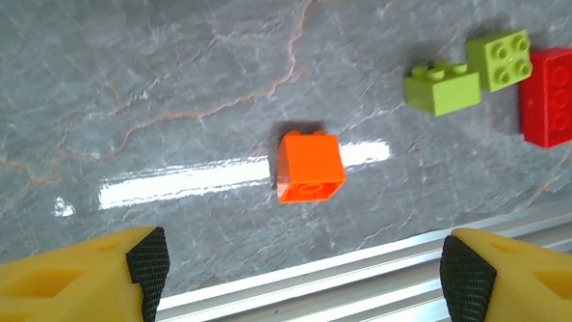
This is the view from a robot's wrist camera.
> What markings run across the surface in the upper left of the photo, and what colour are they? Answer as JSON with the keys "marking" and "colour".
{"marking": "veins", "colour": "reddish-brown"}
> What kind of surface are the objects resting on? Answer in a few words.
a grey, marble-look surface
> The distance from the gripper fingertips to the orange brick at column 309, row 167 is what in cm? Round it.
11
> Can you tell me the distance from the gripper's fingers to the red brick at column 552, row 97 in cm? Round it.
23
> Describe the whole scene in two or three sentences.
A gripper with yellow fingers and black pads looks down on a few toy building bricks. A bright orange brick lies near the middle, while two green bricks and a red one sit toward the upper right. A bright streak of reflected light crosses the surface behind the orange brick.
